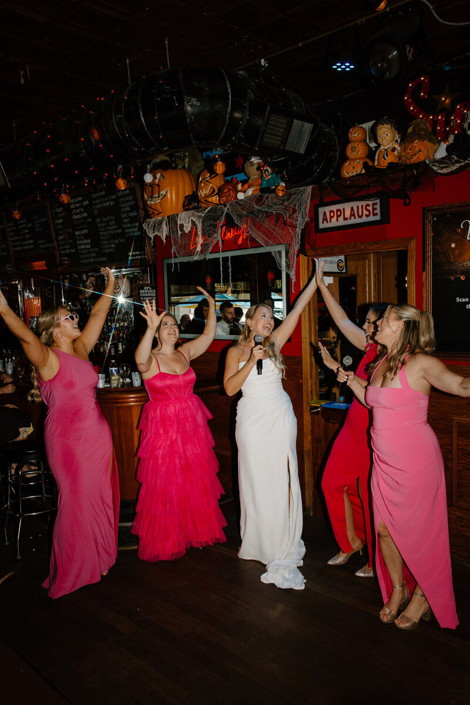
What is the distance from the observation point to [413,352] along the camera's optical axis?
10.00 ft

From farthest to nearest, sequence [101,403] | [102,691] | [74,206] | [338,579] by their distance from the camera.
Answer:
[74,206] → [101,403] → [338,579] → [102,691]

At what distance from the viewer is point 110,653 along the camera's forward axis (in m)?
3.00

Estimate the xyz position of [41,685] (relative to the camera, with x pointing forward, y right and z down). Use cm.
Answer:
(276, -106, 183)

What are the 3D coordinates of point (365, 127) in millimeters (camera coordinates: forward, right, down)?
(4902, 1271, -2201)

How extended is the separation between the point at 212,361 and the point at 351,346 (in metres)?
1.73

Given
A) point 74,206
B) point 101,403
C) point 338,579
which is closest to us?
point 338,579

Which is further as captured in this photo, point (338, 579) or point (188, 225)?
point (188, 225)

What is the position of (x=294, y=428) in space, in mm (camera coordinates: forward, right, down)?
(3854, 453, 584)

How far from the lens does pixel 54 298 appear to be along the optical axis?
8.24m

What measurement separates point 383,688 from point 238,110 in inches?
146

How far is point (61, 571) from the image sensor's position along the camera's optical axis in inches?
145

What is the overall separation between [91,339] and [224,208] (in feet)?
7.10

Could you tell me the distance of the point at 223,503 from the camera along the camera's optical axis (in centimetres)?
537

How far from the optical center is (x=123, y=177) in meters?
6.41

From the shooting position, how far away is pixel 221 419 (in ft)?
18.7

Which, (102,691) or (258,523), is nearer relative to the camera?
(102,691)

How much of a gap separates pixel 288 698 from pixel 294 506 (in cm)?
136

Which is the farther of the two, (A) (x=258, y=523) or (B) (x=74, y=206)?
(B) (x=74, y=206)

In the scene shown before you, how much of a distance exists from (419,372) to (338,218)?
6.95 feet

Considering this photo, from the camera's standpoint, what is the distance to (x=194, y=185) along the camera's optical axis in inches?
234

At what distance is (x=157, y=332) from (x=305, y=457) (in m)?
1.96

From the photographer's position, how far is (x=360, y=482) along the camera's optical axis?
12.6ft
